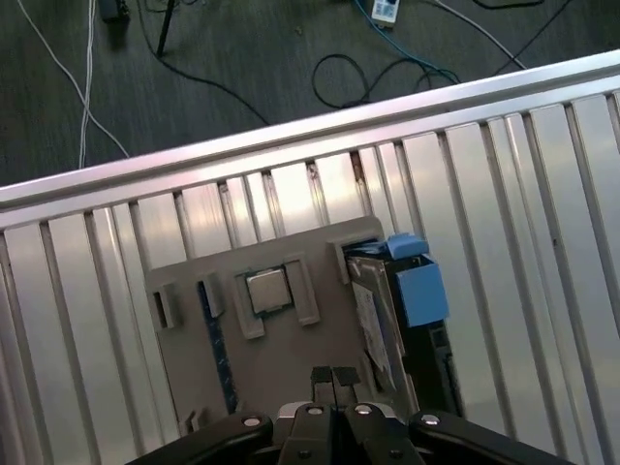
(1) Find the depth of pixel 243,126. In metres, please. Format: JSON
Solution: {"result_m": 1.191}
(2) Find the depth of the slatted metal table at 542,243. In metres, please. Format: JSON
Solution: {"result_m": 0.343}
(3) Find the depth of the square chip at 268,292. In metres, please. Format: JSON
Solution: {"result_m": 0.318}
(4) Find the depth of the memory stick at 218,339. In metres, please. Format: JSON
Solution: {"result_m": 0.315}
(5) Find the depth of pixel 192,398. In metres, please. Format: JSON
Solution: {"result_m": 0.326}
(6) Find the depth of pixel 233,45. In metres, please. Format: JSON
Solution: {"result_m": 1.192}
